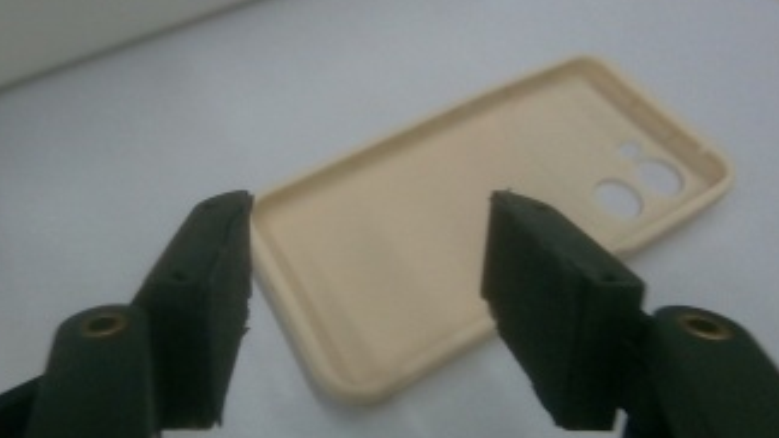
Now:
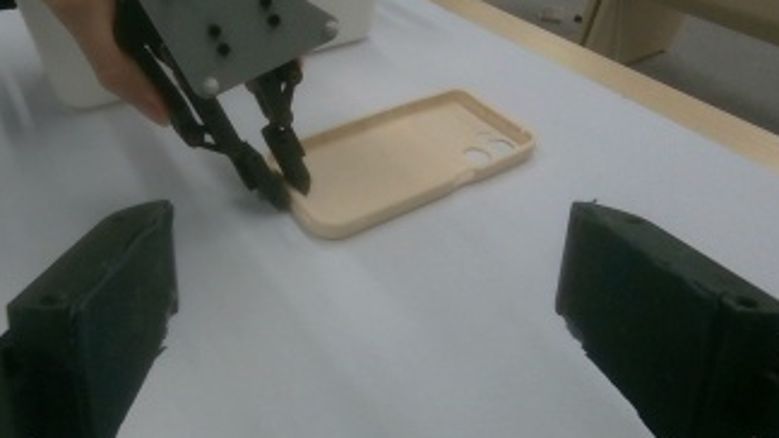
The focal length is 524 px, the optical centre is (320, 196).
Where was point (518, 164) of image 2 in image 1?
[691, 222]
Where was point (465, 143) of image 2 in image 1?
[595, 166]
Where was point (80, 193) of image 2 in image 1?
out of view
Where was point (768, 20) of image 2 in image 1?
out of view
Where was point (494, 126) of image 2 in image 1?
[646, 129]
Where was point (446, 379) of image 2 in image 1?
out of view
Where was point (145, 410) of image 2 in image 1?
out of view
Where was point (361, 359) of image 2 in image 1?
out of view
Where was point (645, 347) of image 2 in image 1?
on the gripper
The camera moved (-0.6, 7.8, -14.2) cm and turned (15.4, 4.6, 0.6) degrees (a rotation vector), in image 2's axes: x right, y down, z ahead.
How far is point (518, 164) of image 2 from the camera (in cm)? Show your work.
Same point in image 1: (691, 222)
Lens distortion: small
Corrected for the turn = (691, 222) rotated by (-15.4, -4.6, -0.6) degrees = (648, 360)
Parallax in y = 360 − 164 = 196 px
Pixels from centre = 360 − 196 = 164 px
Depth = (focal length × move down − pixels from centre × move ahead) ÷ parallax = (524 × 7.8 − 164 × (-14.2)) ÷ 196 = (4087.2 − (-2328.8)) ÷ 196 = 6416 ÷ 196 = 32.7 cm
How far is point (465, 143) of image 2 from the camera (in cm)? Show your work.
Same point in image 1: (595, 166)
Lens distortion: small
Corrected for the turn = (595, 166) rotated by (-15.4, -4.6, -0.6) degrees = (548, 304)
Parallax in y = 304 − 143 = 161 px
Pixels from centre = 304 − 196 = 108 px
Depth = (focal length × move down − pixels from centre × move ahead) ÷ parallax = (524 × 7.8 − 108 × (-14.2)) ÷ 161 = (4087.2 − (-1533.6)) ÷ 161 = 5620.8 ÷ 161 = 34.9 cm
